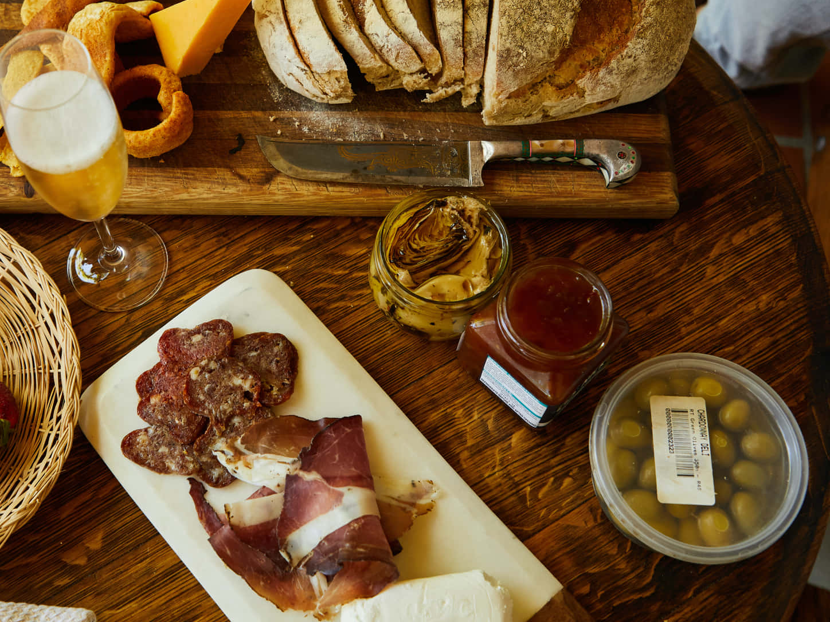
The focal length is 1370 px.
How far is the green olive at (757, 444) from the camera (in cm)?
80.5
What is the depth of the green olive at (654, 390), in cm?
82.3
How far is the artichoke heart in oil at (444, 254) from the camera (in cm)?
84.0
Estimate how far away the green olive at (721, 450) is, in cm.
80.8
